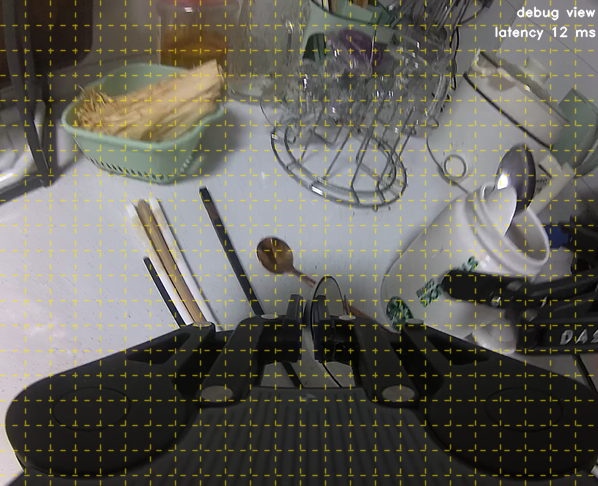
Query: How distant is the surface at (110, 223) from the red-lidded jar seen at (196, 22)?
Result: Approximately 22.0 cm.
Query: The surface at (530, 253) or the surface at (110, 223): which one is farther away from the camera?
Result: Farther: the surface at (110, 223)
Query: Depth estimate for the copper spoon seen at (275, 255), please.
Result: 24.6 cm or so.
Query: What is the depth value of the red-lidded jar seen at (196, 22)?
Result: 25.0 cm from the camera.
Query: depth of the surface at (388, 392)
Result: Roughly 6.1 cm from the viewpoint.
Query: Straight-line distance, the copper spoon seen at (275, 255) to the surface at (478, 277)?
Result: About 15.2 cm.
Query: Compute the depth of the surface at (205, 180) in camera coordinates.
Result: Around 27.8 cm.
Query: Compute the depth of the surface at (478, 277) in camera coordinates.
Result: That's 15.2 cm.
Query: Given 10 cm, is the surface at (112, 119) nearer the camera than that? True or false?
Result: False
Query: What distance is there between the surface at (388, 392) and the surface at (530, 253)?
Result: ~17.6 cm
